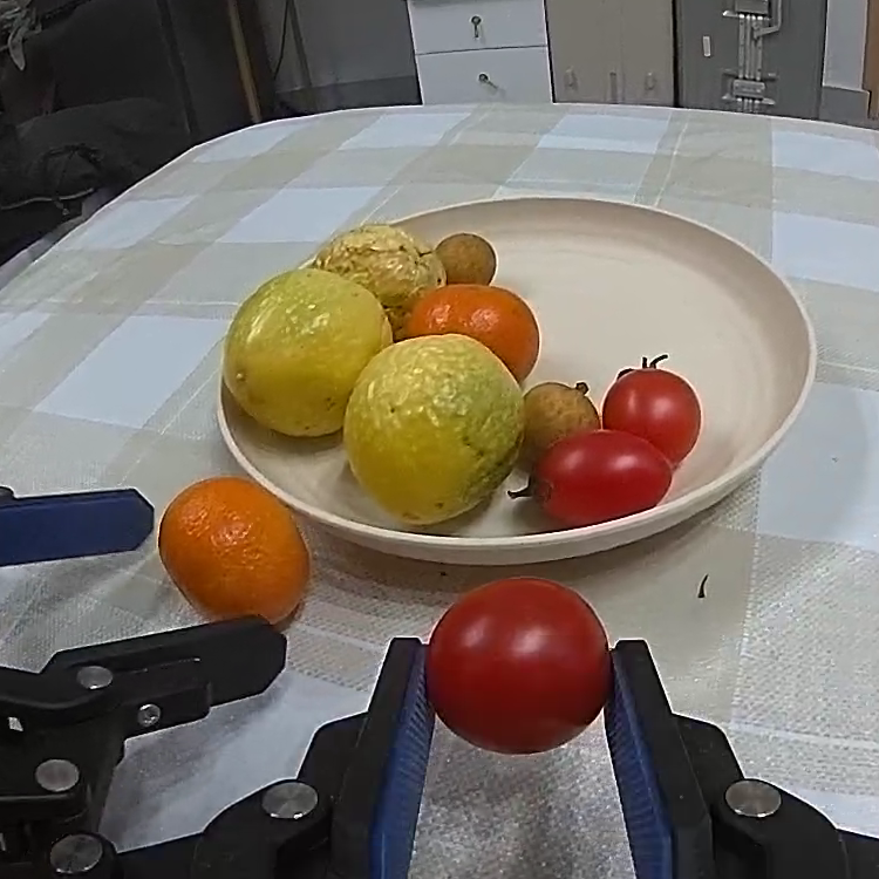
**Mirror this picture across its vertical midline: is the cream plate seen at (622, 284) now right or left of centre?**
left

**Cropping away the upper part of the picture bit by bit, which of the small brown fruit seen at (467, 258) or the wrinkled yellow-green fruit seen at (434, 411) is the last to remain?**
the wrinkled yellow-green fruit

**Suppose a cable pulls the small brown fruit seen at (467, 258) and the wrinkled yellow-green fruit seen at (434, 411) toward the lens at the same speed. Does the wrinkled yellow-green fruit seen at (434, 411) arrive first?**
yes

**For the wrinkled yellow-green fruit seen at (434, 411) and the small brown fruit seen at (467, 258) to be equally far from the camera by moving only the small brown fruit seen at (467, 258), should the small brown fruit seen at (467, 258) go away from the camera or toward the camera?**
toward the camera

